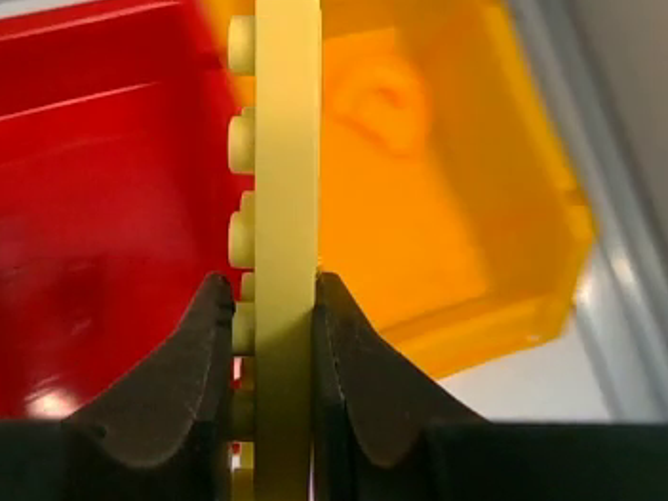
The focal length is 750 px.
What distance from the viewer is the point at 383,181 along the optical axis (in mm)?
361

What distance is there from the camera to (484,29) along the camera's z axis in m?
0.312

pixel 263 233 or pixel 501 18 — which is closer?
pixel 263 233

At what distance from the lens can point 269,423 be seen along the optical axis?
0.386 ft

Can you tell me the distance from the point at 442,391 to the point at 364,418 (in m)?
0.012

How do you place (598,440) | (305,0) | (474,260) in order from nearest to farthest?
(598,440) < (305,0) < (474,260)

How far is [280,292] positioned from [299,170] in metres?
0.019

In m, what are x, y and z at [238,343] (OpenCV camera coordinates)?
(-0.015, 0.014, 0.117)

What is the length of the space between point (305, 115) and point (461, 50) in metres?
0.242

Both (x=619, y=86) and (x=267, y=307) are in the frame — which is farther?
(x=619, y=86)

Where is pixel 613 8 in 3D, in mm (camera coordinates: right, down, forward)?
(161, -139, 429)

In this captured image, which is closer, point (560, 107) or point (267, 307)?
point (267, 307)

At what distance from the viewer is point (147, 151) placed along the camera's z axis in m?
0.335

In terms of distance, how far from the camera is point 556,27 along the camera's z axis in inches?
17.15

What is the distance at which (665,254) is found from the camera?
43.3 cm

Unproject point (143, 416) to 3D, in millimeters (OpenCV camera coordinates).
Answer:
(-20, 17, 80)

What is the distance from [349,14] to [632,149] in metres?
0.200

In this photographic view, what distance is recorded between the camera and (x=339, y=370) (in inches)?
3.77

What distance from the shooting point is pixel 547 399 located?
37.2 centimetres

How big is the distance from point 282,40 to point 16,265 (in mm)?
246

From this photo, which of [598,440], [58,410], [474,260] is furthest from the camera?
[474,260]

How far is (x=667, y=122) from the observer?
1.378ft

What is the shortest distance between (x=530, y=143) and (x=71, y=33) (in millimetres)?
187
